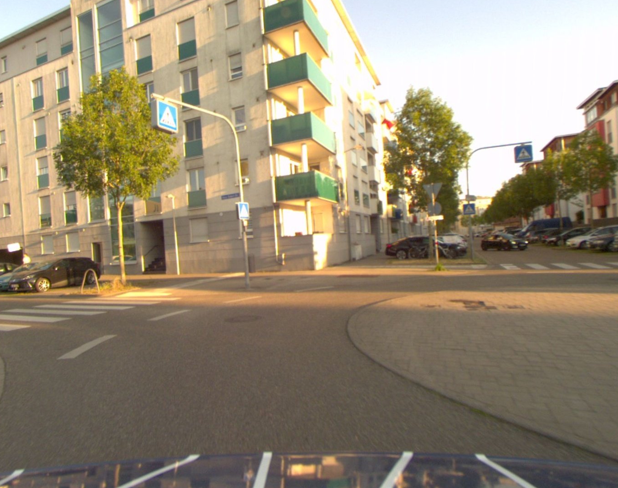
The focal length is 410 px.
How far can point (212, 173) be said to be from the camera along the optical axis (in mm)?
22365

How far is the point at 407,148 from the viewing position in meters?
21.4

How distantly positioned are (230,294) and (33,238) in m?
22.4

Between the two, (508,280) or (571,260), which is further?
(571,260)

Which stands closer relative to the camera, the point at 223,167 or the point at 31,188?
the point at 223,167

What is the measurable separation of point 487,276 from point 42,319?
14.8 meters

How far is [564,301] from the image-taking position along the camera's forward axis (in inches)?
382

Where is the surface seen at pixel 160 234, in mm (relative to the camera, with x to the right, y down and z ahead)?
(-9742, -596, 25995)

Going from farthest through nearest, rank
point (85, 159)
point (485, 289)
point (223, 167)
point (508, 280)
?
1. point (223, 167)
2. point (85, 159)
3. point (508, 280)
4. point (485, 289)

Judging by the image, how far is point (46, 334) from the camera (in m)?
8.09

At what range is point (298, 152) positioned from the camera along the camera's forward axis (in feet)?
72.5

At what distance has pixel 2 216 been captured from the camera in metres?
29.9

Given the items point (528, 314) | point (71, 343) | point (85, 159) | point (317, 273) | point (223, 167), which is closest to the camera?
point (71, 343)

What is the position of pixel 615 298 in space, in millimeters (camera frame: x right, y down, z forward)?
(6700, 1196, 9908)

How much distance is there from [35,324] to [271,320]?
5963mm

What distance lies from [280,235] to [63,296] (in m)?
10.2

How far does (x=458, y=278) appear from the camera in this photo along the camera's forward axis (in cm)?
1568

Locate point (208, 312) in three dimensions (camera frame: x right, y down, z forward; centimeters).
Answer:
(-259, 174, 1030)

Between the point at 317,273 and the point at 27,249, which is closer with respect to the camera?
the point at 317,273

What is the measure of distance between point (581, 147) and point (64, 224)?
3873 cm

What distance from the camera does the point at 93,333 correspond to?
8.04m

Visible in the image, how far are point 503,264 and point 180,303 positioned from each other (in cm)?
1632

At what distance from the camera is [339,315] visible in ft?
28.2
